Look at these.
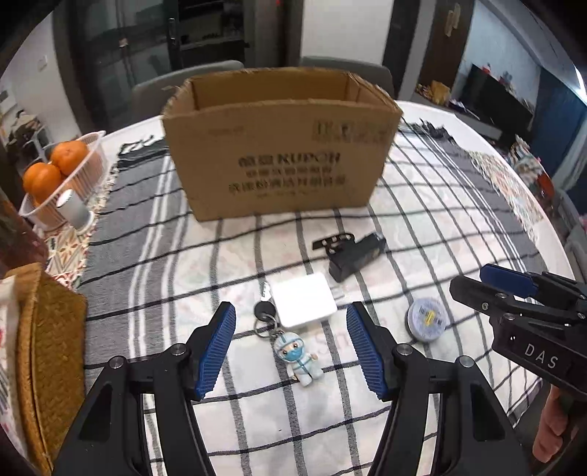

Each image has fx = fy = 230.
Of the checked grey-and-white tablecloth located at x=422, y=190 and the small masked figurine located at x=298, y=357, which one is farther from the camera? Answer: the checked grey-and-white tablecloth
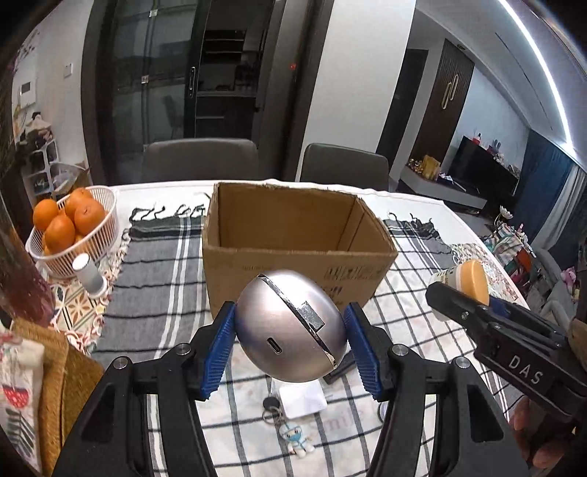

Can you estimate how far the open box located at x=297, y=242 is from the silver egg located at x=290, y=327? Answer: 31.5 cm
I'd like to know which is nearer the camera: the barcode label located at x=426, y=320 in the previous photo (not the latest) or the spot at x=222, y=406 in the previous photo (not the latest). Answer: the spot at x=222, y=406 in the previous photo (not the latest)
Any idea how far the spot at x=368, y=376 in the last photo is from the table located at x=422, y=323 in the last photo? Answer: 37.9 cm
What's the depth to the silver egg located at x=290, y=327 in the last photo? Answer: 9.7 cm
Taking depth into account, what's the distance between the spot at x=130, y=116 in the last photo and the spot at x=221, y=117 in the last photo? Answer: 195.0 cm
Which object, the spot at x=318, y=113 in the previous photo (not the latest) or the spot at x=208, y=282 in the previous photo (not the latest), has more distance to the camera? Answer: the spot at x=208, y=282 in the previous photo (not the latest)
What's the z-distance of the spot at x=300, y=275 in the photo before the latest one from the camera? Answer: 24.2 cm
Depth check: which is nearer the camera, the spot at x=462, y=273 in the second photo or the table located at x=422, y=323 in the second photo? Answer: the spot at x=462, y=273 in the second photo
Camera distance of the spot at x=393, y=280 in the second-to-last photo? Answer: 24.1 cm
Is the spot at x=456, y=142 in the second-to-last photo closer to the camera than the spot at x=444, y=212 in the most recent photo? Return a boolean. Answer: true
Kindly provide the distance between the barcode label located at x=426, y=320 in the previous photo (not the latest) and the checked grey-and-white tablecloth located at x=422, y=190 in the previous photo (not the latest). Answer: 23.4 cm
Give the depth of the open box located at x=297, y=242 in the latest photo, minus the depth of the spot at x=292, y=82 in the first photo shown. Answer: 15.5 cm
